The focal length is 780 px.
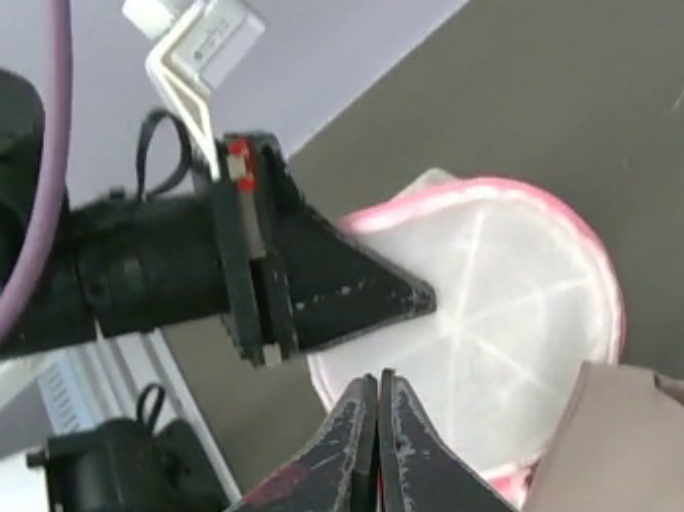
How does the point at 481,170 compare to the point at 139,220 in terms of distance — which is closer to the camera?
the point at 139,220

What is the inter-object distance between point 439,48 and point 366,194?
15.6 centimetres

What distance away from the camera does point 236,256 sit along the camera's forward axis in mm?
317

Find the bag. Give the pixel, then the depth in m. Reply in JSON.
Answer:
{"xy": [489, 303], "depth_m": 0.380}

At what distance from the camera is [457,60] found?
68.2 cm

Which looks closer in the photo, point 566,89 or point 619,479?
point 619,479

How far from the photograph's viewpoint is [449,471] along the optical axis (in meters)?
0.096

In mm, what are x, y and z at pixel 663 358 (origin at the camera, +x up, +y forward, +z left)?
(-65, 474, -203)

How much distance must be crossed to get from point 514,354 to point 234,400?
303 millimetres

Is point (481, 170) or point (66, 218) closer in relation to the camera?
point (66, 218)

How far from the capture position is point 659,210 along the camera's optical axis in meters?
0.522

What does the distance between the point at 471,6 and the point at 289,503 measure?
2.234ft

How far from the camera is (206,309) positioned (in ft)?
1.089

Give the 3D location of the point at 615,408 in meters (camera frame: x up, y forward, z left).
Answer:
(-0.074, 0.365, -0.133)

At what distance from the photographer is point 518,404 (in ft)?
1.269

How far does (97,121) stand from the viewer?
680mm

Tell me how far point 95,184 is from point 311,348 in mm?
430

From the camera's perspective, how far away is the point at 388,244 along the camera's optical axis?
36.4cm
